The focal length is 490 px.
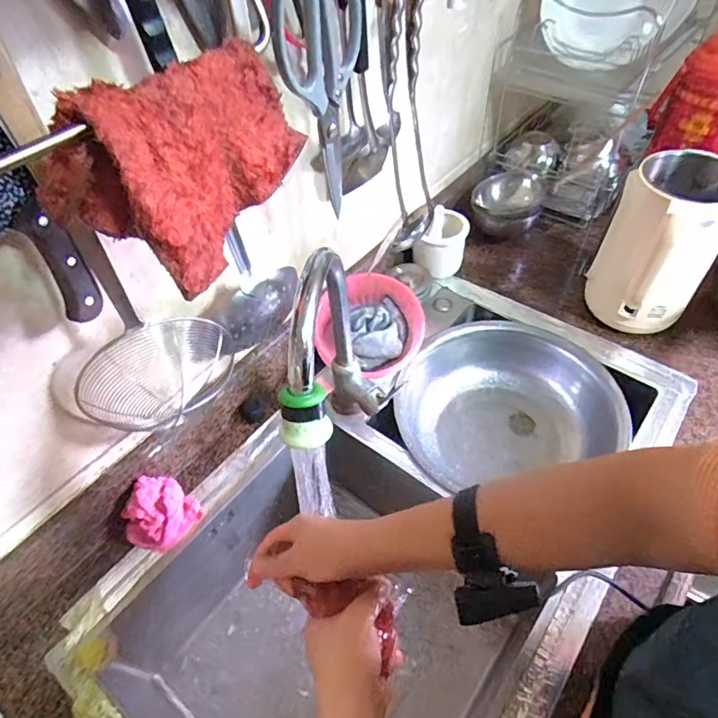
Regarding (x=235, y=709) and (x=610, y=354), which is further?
(x=610, y=354)

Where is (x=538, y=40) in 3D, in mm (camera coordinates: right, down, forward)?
(312, -553, 877)

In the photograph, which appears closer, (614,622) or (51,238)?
(51,238)

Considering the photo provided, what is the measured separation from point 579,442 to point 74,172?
75.3cm

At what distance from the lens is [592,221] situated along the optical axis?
1028 millimetres

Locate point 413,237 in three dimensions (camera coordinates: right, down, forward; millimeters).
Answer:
(76, -168, 691)

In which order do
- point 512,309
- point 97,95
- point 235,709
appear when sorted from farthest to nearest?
point 512,309, point 235,709, point 97,95

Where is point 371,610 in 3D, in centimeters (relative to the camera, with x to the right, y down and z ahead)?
(1.1, 22.0, 42.2)

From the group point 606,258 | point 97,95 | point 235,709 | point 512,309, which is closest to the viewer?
point 97,95

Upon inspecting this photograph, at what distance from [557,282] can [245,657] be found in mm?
864

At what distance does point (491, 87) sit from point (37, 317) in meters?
1.00

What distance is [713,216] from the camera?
66.6cm

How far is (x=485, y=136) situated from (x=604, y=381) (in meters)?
0.60

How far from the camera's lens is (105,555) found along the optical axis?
2.093ft

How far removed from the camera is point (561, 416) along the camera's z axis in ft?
2.69

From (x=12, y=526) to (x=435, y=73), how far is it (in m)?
0.95

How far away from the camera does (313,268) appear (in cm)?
48.9

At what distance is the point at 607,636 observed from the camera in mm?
542

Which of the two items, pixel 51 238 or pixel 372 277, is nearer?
pixel 51 238

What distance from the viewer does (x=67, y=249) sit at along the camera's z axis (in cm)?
41.7

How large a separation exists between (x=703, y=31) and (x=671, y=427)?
32.37 inches

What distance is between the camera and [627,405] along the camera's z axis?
76.9 cm

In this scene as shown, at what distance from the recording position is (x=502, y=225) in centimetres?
98.8
